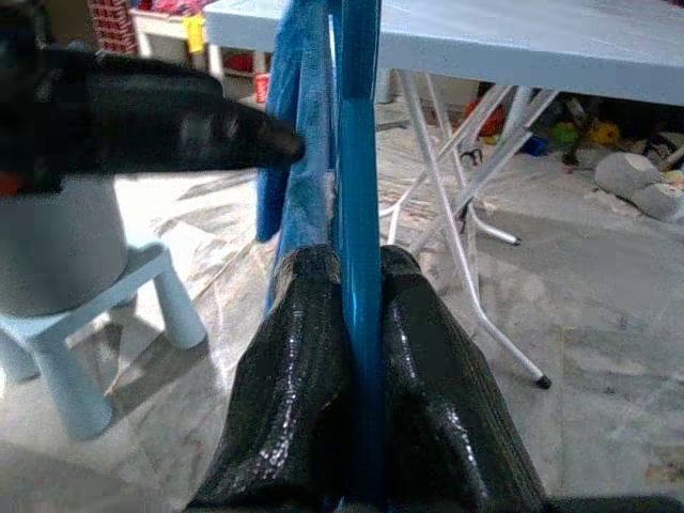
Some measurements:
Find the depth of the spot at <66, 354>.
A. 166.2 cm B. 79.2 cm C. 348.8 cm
B.
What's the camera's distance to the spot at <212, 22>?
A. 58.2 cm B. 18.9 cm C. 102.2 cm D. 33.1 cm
A.
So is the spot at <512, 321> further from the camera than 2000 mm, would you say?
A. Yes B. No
B.
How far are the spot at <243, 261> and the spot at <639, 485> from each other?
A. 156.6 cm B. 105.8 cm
B.
